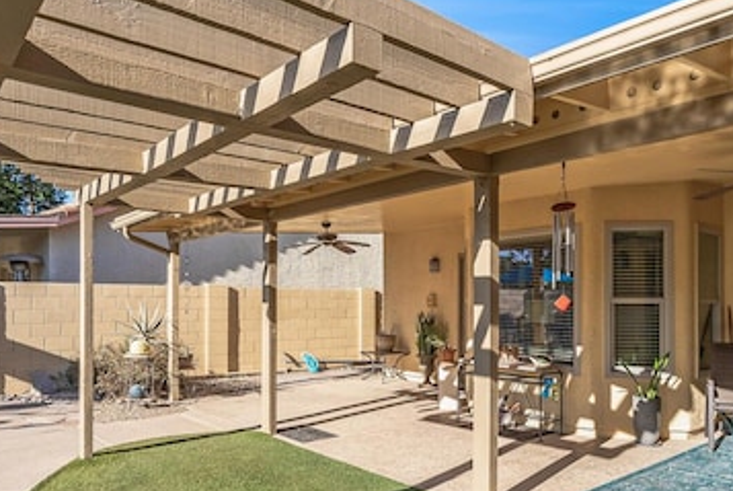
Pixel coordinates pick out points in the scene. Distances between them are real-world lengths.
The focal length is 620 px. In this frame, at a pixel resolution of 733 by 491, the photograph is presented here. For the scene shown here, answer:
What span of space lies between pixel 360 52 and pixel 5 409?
8559 mm

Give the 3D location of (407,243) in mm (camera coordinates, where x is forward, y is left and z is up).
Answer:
(11278, -773, 17)

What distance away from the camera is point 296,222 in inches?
408

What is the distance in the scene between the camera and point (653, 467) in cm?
567

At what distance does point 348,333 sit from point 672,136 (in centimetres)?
1114

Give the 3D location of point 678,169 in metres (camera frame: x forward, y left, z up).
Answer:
(6.27, -3.22, 0.77)

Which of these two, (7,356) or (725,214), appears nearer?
(725,214)

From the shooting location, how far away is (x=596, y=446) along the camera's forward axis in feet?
21.3

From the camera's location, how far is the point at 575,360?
7196mm

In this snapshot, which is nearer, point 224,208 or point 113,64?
point 113,64

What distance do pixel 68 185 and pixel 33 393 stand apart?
510cm

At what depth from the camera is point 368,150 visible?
394 cm

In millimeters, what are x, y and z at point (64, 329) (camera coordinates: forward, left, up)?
(10272, 4884, -1394)

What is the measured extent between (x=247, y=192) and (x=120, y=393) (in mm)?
5325

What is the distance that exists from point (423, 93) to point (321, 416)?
19.6ft

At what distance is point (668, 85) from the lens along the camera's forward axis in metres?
3.67

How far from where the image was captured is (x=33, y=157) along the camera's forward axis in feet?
14.6

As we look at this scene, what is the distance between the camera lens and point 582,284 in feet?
23.7

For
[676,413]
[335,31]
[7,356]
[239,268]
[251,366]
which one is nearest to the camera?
[335,31]

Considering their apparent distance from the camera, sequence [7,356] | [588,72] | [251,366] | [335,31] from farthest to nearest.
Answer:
[251,366], [7,356], [588,72], [335,31]

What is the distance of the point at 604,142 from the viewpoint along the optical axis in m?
4.04

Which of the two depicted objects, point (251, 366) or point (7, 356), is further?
point (251, 366)

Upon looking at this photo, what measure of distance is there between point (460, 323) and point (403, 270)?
1754mm
